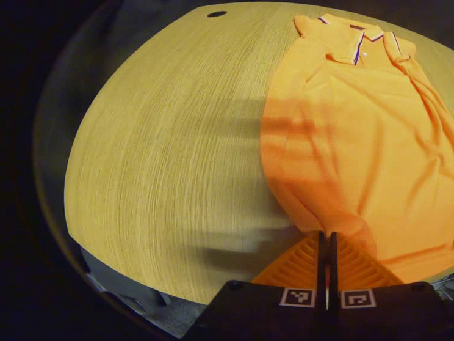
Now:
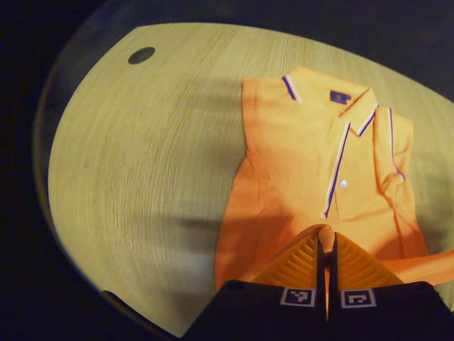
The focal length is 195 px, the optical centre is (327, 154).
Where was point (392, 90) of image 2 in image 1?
[397, 33]
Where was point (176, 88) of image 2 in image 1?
[250, 22]
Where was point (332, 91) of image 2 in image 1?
[351, 25]
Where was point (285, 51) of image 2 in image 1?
[316, 11]
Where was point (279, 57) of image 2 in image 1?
[313, 13]
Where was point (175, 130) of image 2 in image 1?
[253, 33]
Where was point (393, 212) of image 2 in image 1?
[409, 78]
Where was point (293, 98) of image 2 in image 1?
[326, 24]
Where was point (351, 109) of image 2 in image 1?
[365, 31]
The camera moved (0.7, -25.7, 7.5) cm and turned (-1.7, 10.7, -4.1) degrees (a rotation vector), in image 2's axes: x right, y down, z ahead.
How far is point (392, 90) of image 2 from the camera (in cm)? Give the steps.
In image 1: (397, 33)
Lens distortion: too large to triangulate
Depth ≈ 41.7 cm
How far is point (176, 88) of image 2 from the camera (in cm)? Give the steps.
In image 1: (250, 22)
Lens distortion: too large to triangulate
Depth ≈ 19.9 cm
